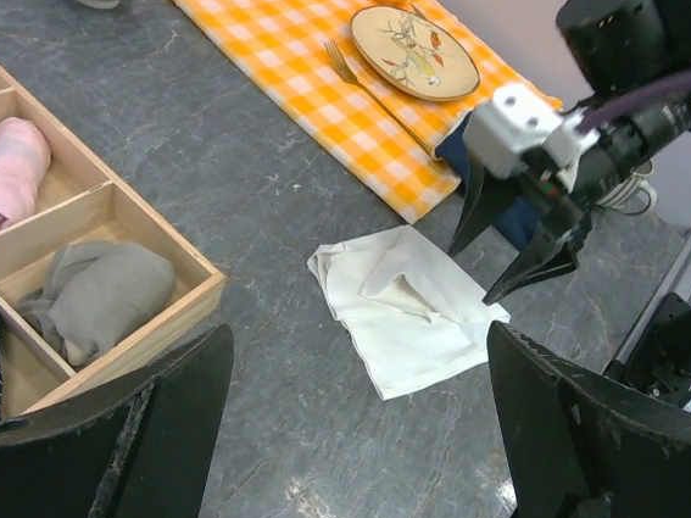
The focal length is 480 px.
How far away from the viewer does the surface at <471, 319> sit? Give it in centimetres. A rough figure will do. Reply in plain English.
From the lens, the surface at <471, 319> is about 47 centimetres away.

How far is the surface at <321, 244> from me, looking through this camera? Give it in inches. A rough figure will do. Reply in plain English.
The camera sees the surface at <321, 244> at a depth of 18 inches.

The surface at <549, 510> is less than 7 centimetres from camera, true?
no

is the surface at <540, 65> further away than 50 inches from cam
no

